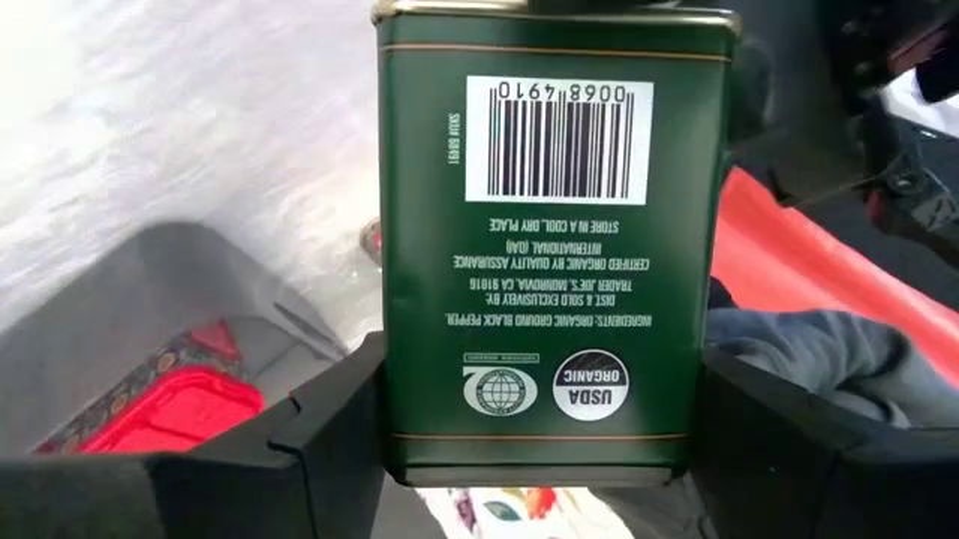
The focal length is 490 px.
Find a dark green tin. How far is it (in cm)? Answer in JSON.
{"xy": [555, 113], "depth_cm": 7.0}
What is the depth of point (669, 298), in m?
0.08
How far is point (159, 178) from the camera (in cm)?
20.9
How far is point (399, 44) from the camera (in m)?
0.07
